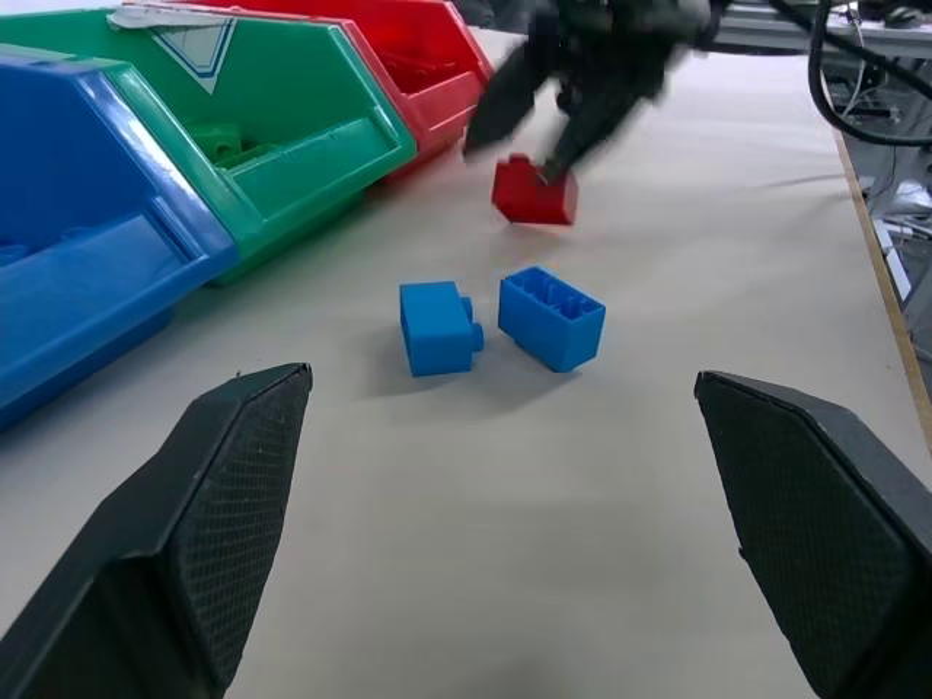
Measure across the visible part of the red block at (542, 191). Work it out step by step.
Actual span ≈ 3.8 cm
Edge pixels: (493, 184), (576, 196)
Span in the image = √((576 − 493)² + (196 − 184)²) = 84 px
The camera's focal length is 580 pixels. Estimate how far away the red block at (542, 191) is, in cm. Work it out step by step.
Distance from the camera = focal length × actual span ÷ span in the image = 580 × 3.8 ÷ 84 = 26.2 cm
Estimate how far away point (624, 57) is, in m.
0.233
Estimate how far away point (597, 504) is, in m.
0.143
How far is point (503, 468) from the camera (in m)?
0.155
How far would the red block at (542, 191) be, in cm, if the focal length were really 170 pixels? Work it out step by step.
Distance from the camera = focal length × actual span ÷ span in the image = 170 × 3.8 ÷ 84 = 7.7 cm
